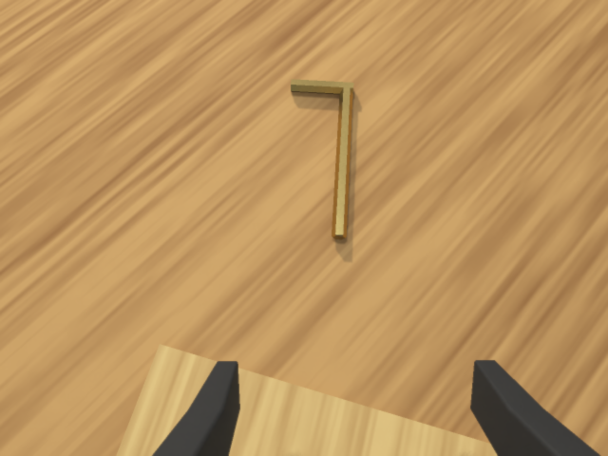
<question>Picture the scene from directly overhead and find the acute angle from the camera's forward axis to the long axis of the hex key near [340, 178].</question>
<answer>6 degrees</answer>
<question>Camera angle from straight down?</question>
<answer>21 degrees</answer>
